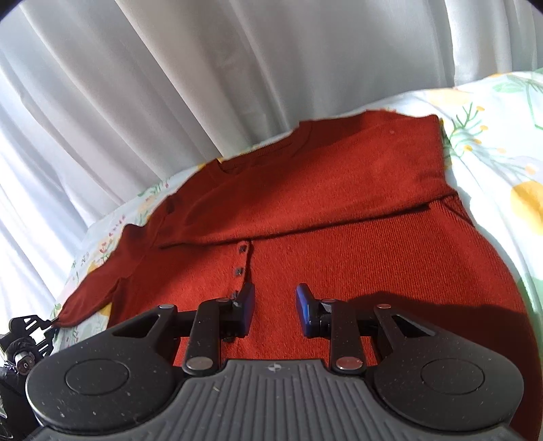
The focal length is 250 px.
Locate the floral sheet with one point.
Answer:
[502, 163]

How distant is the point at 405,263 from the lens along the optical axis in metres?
0.184

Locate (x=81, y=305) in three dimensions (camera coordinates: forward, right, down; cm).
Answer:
(42.6, -42.2, 17.3)

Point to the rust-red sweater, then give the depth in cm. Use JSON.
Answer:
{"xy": [339, 244], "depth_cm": 23.1}

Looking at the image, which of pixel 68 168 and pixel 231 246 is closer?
pixel 231 246

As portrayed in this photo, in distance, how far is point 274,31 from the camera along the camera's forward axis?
0.324m

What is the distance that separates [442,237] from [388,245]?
0.167 ft

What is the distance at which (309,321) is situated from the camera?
90 mm

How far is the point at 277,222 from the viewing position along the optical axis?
0.904ft

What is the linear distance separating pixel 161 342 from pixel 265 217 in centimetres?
23.1

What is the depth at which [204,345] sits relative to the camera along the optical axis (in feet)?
0.208

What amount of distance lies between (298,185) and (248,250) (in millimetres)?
97

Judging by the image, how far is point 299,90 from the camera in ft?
1.362

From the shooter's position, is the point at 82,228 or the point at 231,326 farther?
the point at 82,228

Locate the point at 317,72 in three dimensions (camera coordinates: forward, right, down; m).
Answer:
(0.382, 0.083, -0.277)

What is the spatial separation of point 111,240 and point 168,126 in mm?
322

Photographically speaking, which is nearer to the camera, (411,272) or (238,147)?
(411,272)

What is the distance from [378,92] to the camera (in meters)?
0.395

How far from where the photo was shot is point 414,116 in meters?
0.278
